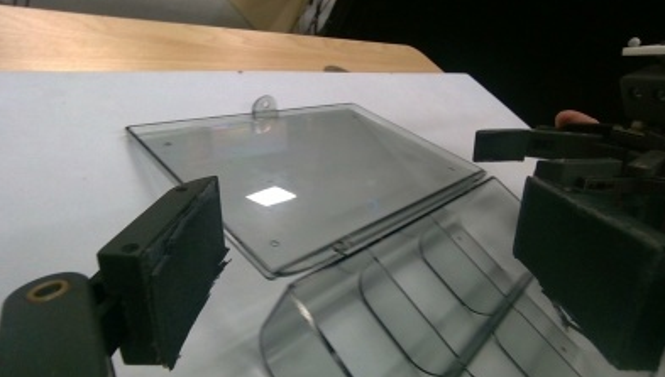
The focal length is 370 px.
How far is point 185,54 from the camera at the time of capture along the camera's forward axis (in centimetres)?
30.5

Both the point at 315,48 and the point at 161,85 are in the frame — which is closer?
the point at 161,85

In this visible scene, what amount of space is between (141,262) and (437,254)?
20.2cm

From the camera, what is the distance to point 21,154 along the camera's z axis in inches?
6.24

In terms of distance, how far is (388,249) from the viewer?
0.714 feet

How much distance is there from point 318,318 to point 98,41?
25.5cm

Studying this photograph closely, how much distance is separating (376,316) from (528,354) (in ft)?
0.33

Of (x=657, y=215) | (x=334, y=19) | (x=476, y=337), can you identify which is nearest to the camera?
(x=476, y=337)

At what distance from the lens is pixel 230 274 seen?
0.537ft

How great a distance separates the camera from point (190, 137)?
209 millimetres

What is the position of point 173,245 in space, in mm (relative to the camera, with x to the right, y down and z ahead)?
(-31, 11, 72)

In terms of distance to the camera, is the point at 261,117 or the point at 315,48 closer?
the point at 261,117

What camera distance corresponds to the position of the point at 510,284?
0.25 meters

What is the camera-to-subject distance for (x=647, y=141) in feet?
0.73

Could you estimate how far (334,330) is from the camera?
16.7 centimetres

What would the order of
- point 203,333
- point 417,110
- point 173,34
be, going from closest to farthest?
1. point 203,333
2. point 173,34
3. point 417,110

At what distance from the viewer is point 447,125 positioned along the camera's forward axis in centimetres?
38.6

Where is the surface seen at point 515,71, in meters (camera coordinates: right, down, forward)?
(0.459, -0.293, 0.918)

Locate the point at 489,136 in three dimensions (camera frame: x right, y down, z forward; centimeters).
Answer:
(11.4, -3.8, 26.5)

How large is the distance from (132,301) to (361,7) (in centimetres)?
141.6

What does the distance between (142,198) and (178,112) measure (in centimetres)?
7.1

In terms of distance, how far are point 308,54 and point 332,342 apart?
1.080 ft
